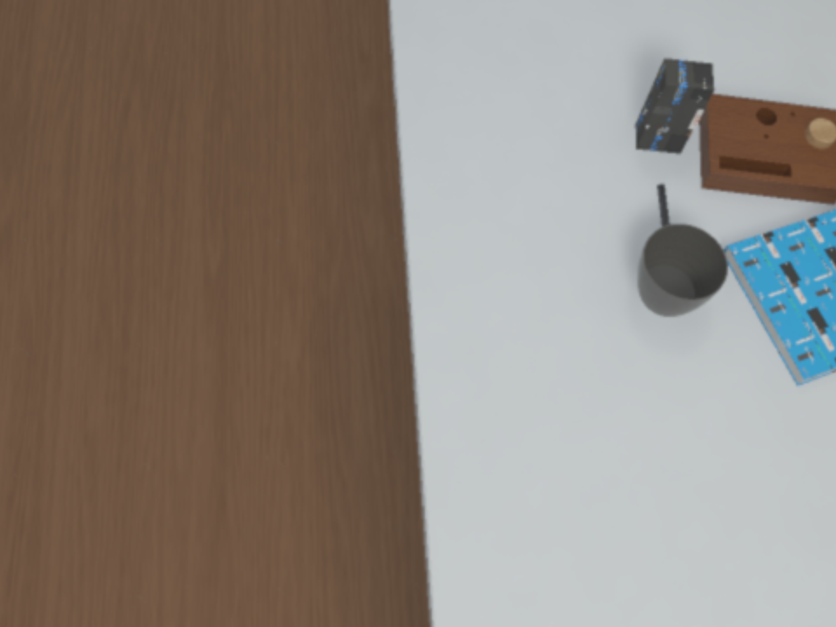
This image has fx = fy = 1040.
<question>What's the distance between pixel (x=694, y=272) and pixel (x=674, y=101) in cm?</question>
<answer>18.0</answer>
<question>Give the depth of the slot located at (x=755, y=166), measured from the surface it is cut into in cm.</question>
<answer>2.3</answer>
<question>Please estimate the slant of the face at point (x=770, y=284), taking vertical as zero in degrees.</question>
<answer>90</answer>
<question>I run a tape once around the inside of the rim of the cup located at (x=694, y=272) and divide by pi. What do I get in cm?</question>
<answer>8.5</answer>
